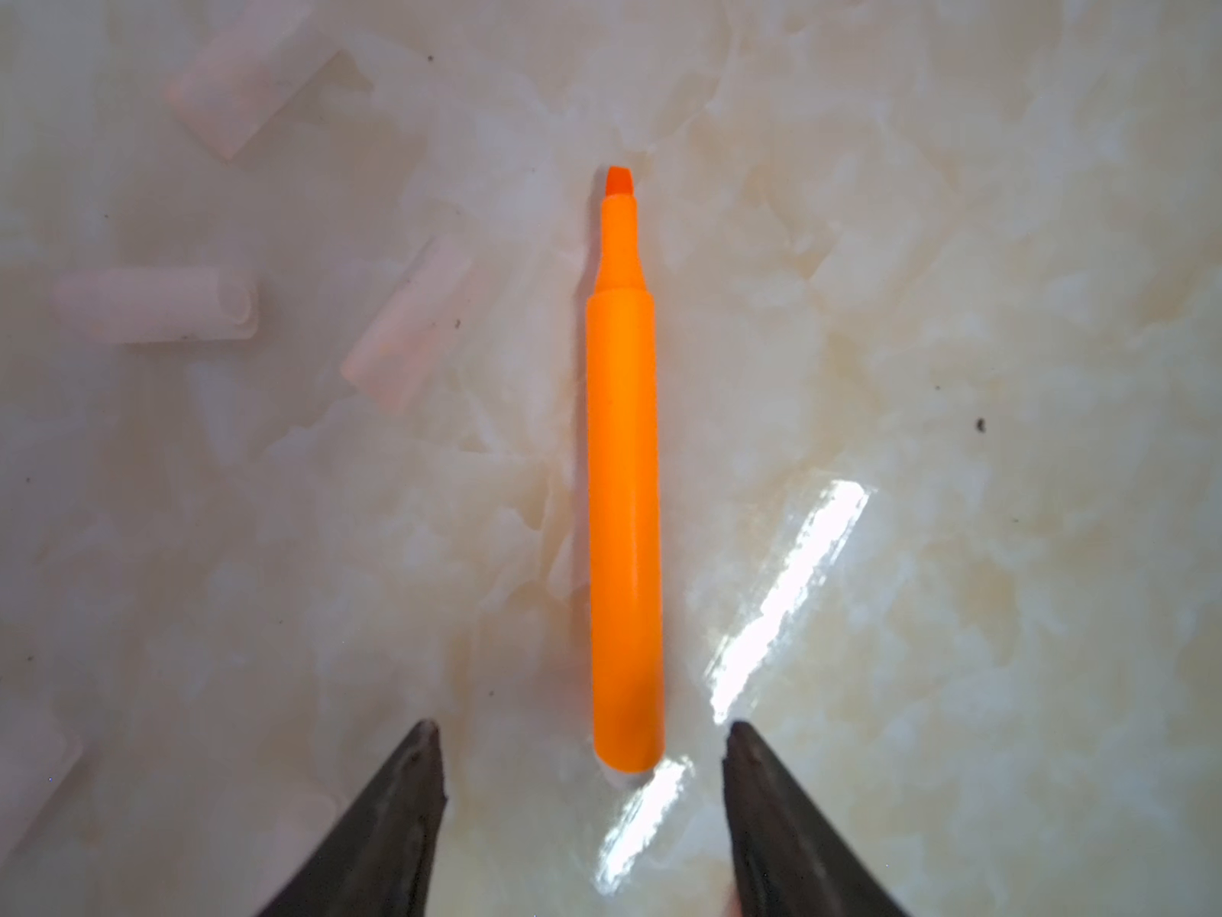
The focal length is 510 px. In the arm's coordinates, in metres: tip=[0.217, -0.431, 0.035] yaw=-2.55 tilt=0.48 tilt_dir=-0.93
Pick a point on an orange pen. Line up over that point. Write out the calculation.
Orange pen: pixel (623, 476)
Where the gripper would land: (577, 688)
Gap right in the picture ≈ 0.010 m
Gap up in the picture ≈ 0.047 m
Picture right, in the arm's axes = (cos(yaw), sin(yaw)) = (cos(-2.55), sin(-2.55)) = (-0.830, -0.558)
Picture up, in the arm's axes = (-sin(yaw), cos(yaw)) = (0.558, -0.830)
Move = gap right * picture right + gap up * picture up = 0.010 * (-0.830, -0.558) + 0.047 * (0.558, -0.830) = (0.018, -0.045) m
Goal = tip + move = (0.217, -0.431) + (0.018, -0.045) = (0.235, -0.476) m
Length of the move = sqrt(0.018^2 + (-0.045)^2) = 0.048 m
Already lined up (within 0.02 m)? 0.048 >= 0.02, so no
